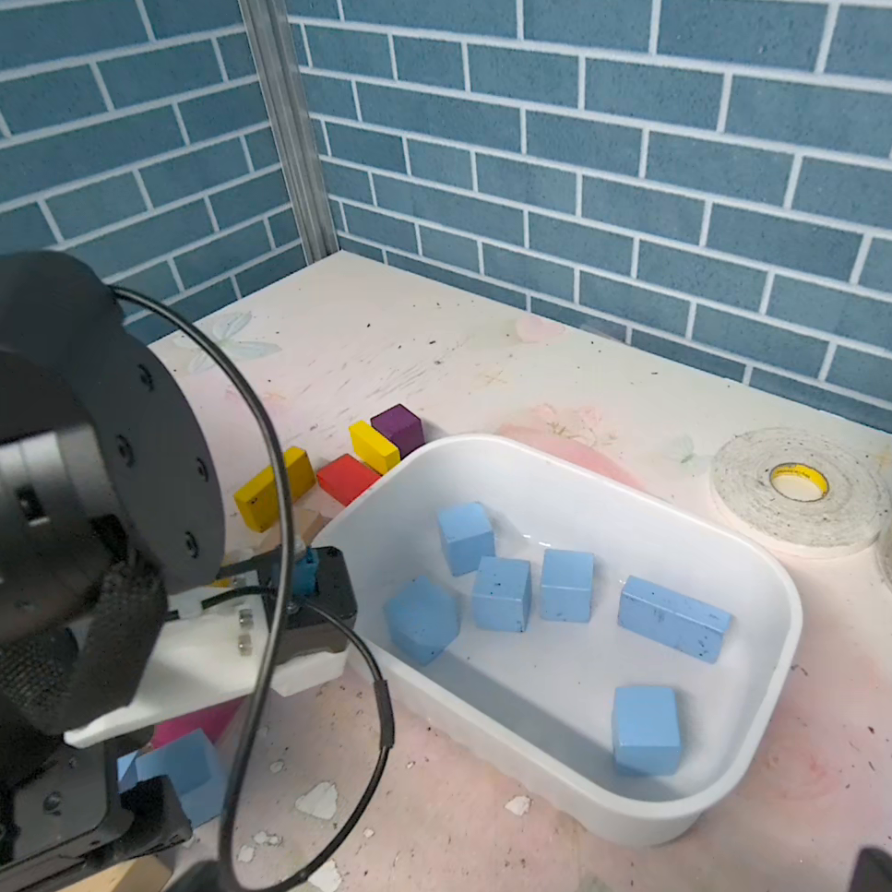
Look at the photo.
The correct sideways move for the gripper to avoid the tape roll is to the left.
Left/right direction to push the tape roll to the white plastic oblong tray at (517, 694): left.
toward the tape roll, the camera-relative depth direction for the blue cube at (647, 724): farther
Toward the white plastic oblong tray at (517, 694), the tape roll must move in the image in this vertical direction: down.
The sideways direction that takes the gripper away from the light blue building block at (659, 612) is left.
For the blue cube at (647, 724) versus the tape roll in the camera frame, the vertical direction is down.
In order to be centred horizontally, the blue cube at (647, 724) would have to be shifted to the left.
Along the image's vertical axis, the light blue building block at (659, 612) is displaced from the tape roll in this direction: down.
